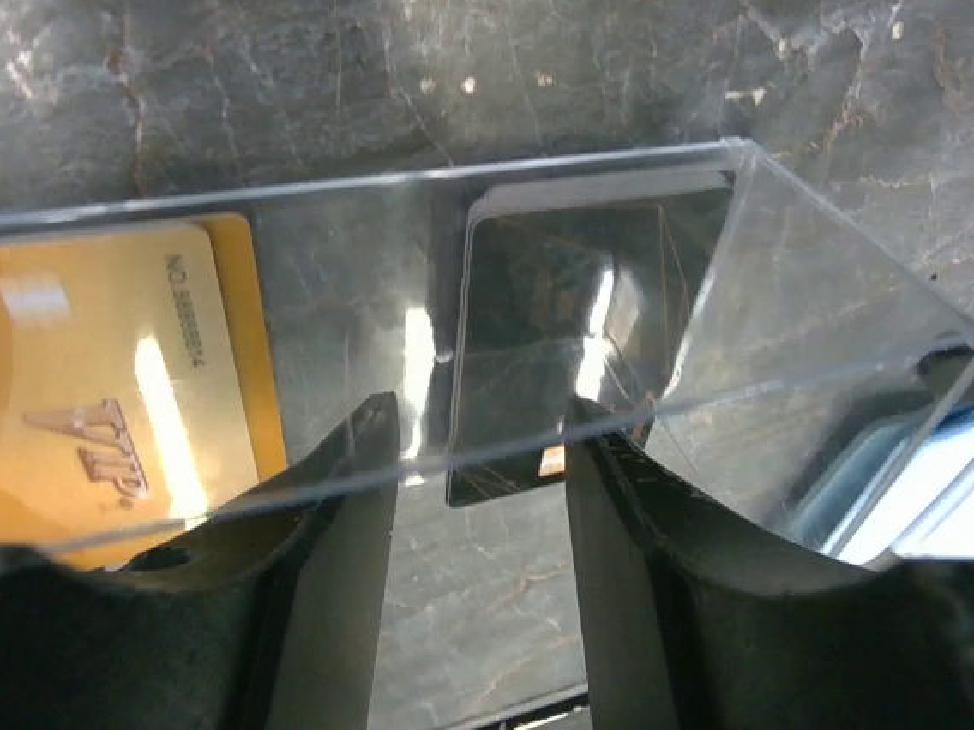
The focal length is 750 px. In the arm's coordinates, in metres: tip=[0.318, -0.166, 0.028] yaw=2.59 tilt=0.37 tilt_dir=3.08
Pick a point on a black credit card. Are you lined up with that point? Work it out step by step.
Black credit card: at (558, 319)
Where the gripper would land: (462, 373)
Error right in the image ≈ 0.022 m
Error up in the image ≈ 0.008 m
Image right, in the arm's axes = (cos(yaw), sin(yaw)) = (cos(2.59), sin(2.59)) = (-0.852, 0.524)
Image up, in the arm's axes = (-sin(yaw), cos(yaw)) = (-0.524, -0.852)
Move = error right × image right + error up × image up = 0.022 × (-0.852, 0.524) + 0.008 × (-0.524, -0.852) = (-0.023, 0.005) m
Goal = tip + move = (0.318, -0.166) + (-0.023, 0.005) = (0.295, -0.161) m
Distance to move = √((-0.023)² + 0.005²) = 0.024 m
Lined up (within 0.02 m)? 0.024 ≥ 0.02, so no
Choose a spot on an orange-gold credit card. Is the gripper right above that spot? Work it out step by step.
Orange-gold credit card: at (35, 370)
Where the gripper would land: (462, 373)
Error right in the image ≈ -0.075 m
Error up in the image ≈ 0.022 m
Image right, in the arm's axes = (cos(yaw), sin(yaw)) = (cos(2.59), sin(2.59)) = (-0.852, 0.524)
Image up, in the arm's axes = (-sin(yaw), cos(yaw)) = (-0.524, -0.852)
Move = error right × image right + error up × image up = -0.075 × (-0.852, 0.524) + 0.022 × (-0.524, -0.852) = (0.052, -0.058) m
Goal = tip + move = (0.318, -0.166) + (0.052, -0.058) = (0.370, -0.224) m
Distance to move = √(0.052² + (-0.058)²) = 0.078 m
Lined up (within 0.02 m)? 0.078 ≥ 0.02, so no
